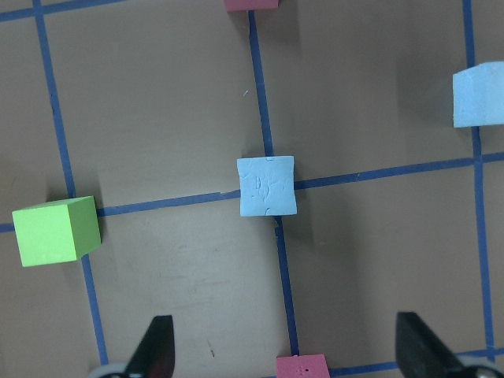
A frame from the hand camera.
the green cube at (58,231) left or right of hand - left
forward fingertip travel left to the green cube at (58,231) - 9.1 in
